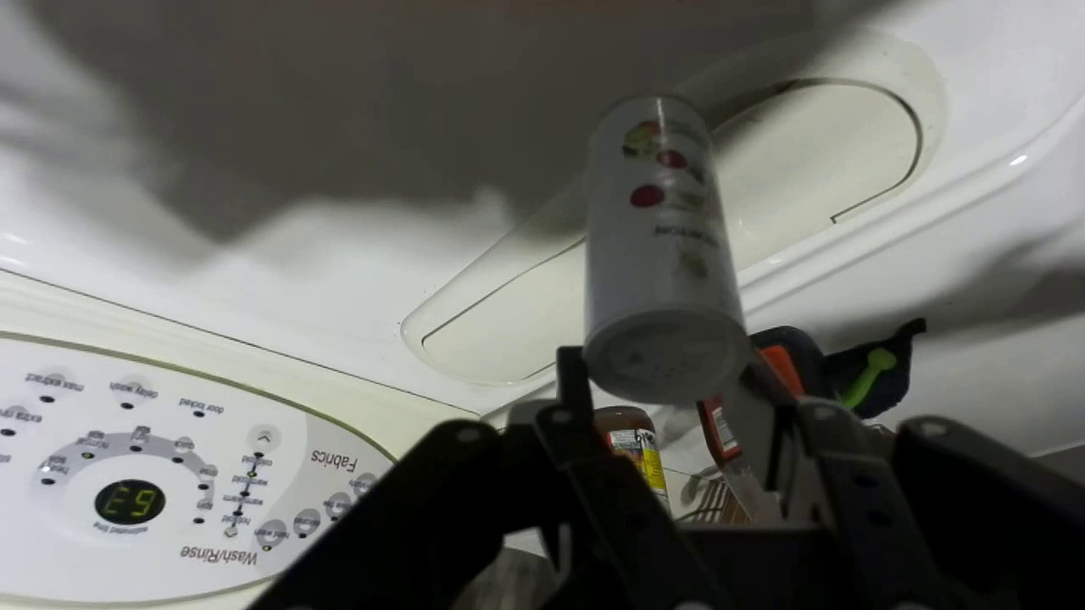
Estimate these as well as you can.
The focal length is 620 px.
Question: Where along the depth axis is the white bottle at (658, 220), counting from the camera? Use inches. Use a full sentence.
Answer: The white bottle at (658, 220) is at a depth of 6.3 in.

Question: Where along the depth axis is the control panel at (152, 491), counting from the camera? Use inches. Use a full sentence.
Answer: The control panel at (152, 491) is at a depth of 13.9 in.

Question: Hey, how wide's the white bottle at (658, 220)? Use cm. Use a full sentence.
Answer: A gripper closing on the white bottle at (658, 220) needs an opening of about 3.8 cm.

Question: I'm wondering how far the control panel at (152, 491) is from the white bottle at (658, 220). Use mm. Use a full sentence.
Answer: A straight line from the white bottle at (658, 220) to the control panel at (152, 491) would be 343 mm long.

